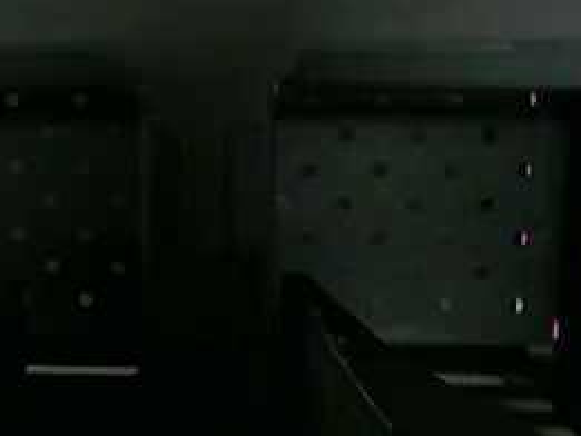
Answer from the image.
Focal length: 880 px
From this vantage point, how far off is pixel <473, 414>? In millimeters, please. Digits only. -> 90
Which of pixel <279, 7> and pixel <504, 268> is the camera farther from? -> pixel <504, 268>
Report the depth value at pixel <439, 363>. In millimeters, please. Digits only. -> 221
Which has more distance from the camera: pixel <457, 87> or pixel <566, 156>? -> pixel <566, 156>
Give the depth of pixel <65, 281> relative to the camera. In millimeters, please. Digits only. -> 224
